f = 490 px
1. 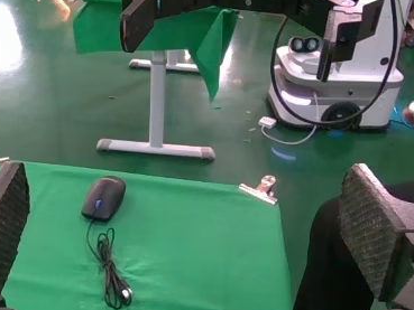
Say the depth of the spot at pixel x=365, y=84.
2.28 metres
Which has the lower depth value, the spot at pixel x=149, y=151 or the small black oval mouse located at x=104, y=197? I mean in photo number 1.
the small black oval mouse located at x=104, y=197
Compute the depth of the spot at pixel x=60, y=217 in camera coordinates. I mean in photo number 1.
0.79 metres
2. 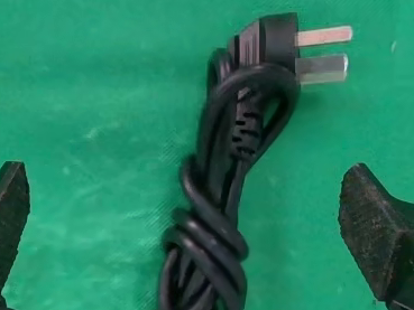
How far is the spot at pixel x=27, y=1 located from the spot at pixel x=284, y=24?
0.11 metres
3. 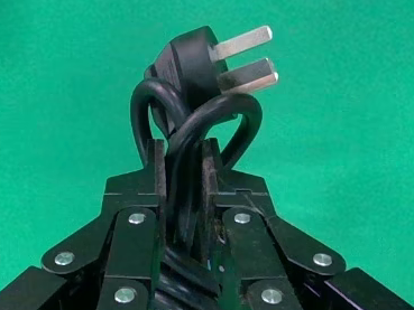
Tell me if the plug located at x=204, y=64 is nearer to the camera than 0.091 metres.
no
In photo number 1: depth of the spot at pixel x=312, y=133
2.37 metres
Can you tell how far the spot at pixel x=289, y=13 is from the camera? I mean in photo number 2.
0.20 metres
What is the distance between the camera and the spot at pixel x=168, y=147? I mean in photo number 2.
0.22 metres
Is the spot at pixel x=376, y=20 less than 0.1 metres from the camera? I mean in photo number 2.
no
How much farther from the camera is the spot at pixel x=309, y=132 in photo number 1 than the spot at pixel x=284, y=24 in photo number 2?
2.19 metres
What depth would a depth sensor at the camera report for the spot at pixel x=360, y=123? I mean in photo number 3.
0.30 metres
